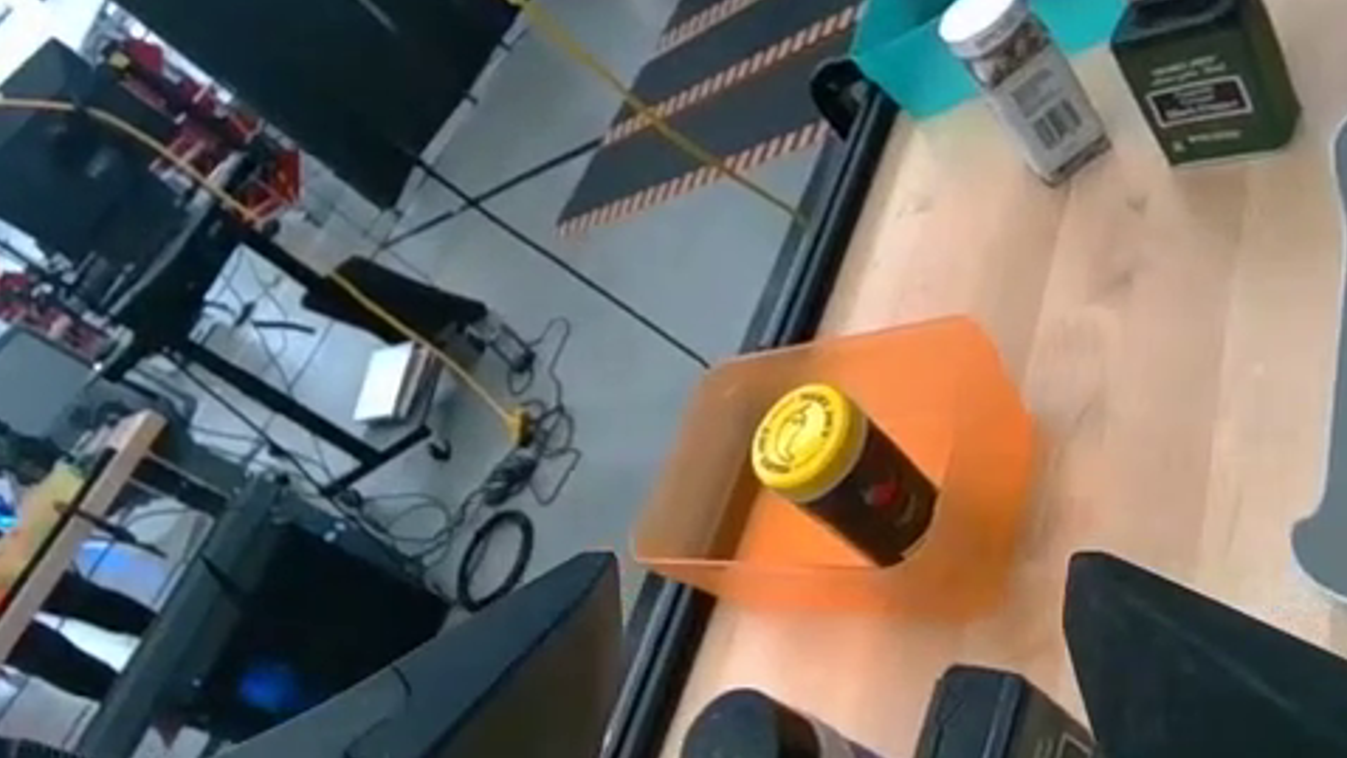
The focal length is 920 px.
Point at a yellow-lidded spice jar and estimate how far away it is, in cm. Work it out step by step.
Pixel: (827, 460)
Endpoints: (807, 512), (885, 434)
Span in pixels = √((885 − 807)² + (512 − 434)²) = 110 px
Actual span ≈ 4.4 cm
Distance = focal length × actual span ÷ span in pixels = 920 × 4.4 ÷ 110 = 36.8 cm
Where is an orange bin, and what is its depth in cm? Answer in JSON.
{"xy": [728, 539], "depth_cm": 51.3}
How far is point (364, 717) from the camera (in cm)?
6.7
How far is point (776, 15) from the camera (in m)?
3.174
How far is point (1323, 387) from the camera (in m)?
0.355
